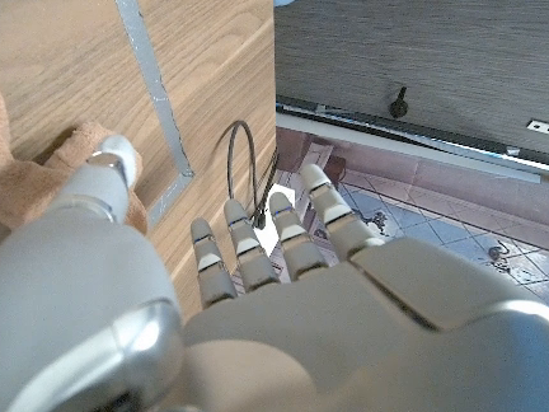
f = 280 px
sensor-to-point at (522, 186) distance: 0.59 metres.
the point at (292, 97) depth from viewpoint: 1.88 metres.
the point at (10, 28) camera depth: 0.13 metres.
